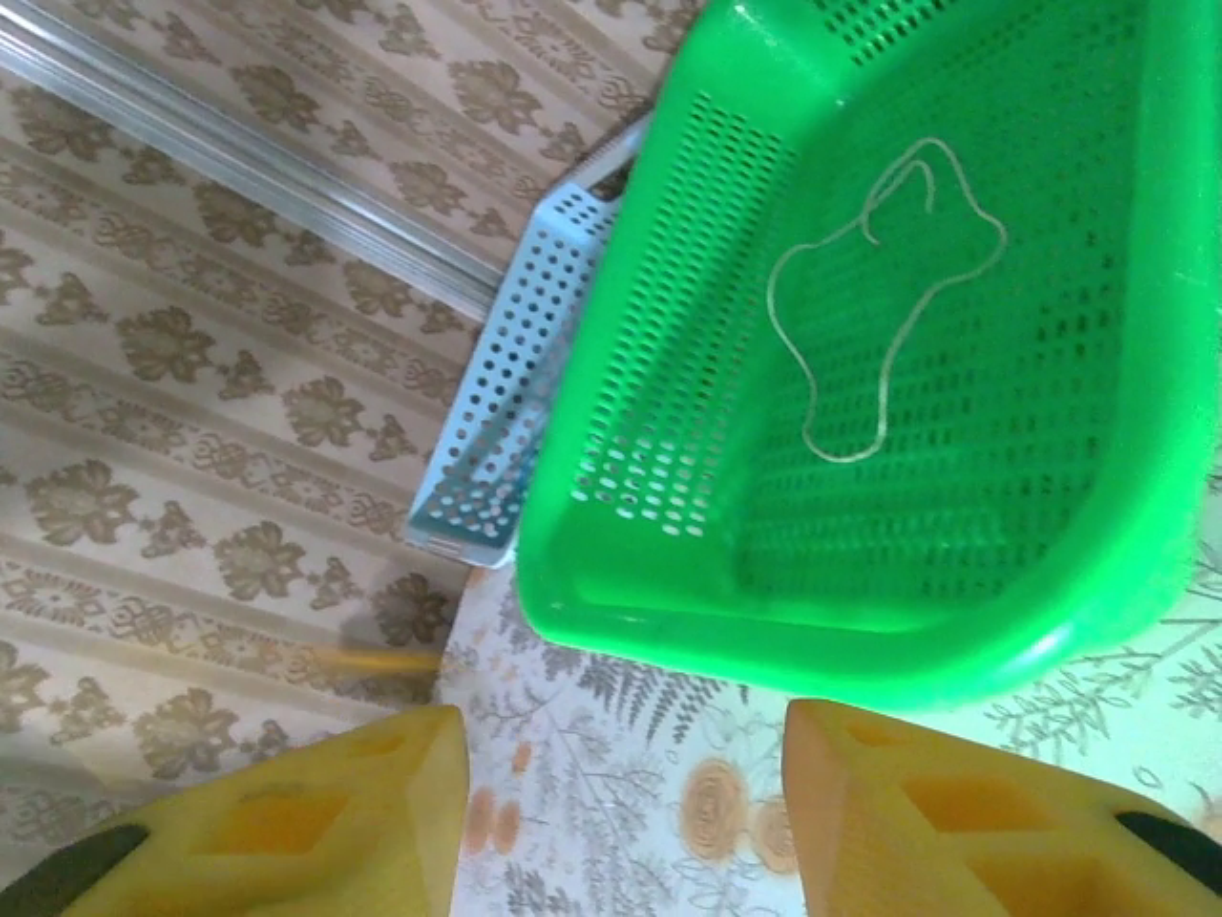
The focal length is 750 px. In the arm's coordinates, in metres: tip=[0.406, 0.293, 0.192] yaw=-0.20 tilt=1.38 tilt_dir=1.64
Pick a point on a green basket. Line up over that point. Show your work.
Green basket: at (764, 631)
Going straight down, the gripper lands: below the image
Offset right in the image ≈ -0.040 m
Offset up in the image ≈ 0.066 m
Image right, in the arm's axes = (cos(yaw), sin(yaw)) = (cos(-0.20), sin(-0.20)) = (0.980, -0.199)
Image up, in the arm's axes = (-sin(yaw), cos(yaw)) = (0.199, 0.980)
Move = offset right × image right + offset up × image up = -0.040 × (0.980, -0.199) + 0.066 × (0.199, 0.980) = (-0.026, 0.073) m
New position = tip + move = (0.406, 0.293) + (-0.026, 0.073) = (0.380, 0.366) m
Length of the move = √((-0.026)² + 0.073²) = 0.077 m
Lined up before moving (within 0.02 m)? 0.077 ≥ 0.02, so no
